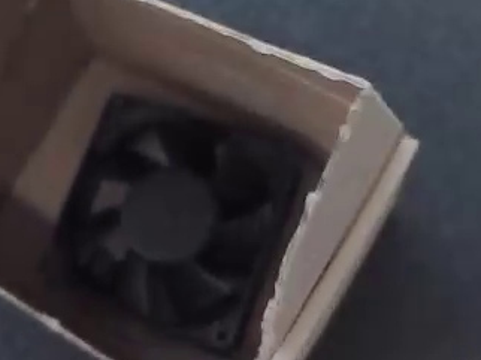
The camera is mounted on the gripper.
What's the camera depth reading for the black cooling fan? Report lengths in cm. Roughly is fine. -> 36 cm
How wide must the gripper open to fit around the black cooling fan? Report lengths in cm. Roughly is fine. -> 9 cm
